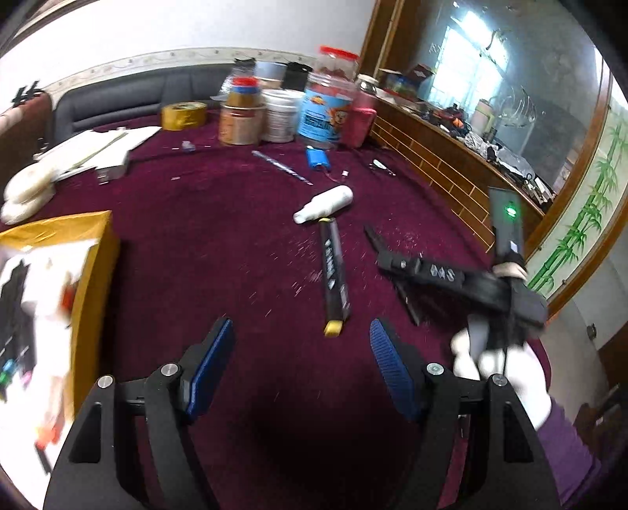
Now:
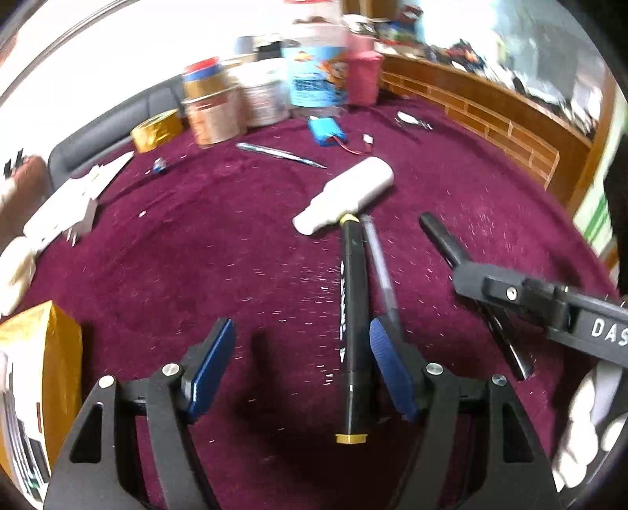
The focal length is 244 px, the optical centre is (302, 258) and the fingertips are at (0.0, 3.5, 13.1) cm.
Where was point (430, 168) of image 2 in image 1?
[382, 201]
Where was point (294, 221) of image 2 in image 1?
[293, 215]
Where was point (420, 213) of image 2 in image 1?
[365, 224]
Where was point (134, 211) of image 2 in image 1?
[167, 174]
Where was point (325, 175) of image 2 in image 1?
[311, 190]
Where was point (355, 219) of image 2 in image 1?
[327, 220]
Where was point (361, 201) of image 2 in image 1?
[331, 209]
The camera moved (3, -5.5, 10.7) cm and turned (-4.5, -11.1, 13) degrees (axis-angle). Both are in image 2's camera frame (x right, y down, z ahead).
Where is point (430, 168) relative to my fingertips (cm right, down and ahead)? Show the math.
Same point in image 1: (382, 201)
Lens distortion: too large to triangulate
Depth by eye: about 23.4 cm
Right of the camera: about 14.5 cm
Down from the camera: about -10.2 cm
From the fingertips = (right, down, depth) - fingertips = (14.5, -10.2, 23.4) - (0.0, 3.5, 13.1) = (14.5, -13.7, 10.3) cm
Would closing now pinch that exact spot? no
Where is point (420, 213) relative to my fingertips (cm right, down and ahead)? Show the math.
Same point in image 1: (365, 224)
Lens distortion: too large to triangulate
Depth by eye: about 18.9 cm
Right of the camera: about 10.2 cm
Down from the camera: about -3.8 cm
From the fingertips = (right, down, depth) - fingertips = (10.2, -3.8, 18.9) - (0.0, 3.5, 13.1) = (10.2, -7.3, 5.8) cm
Would closing now pinch that exact spot? no
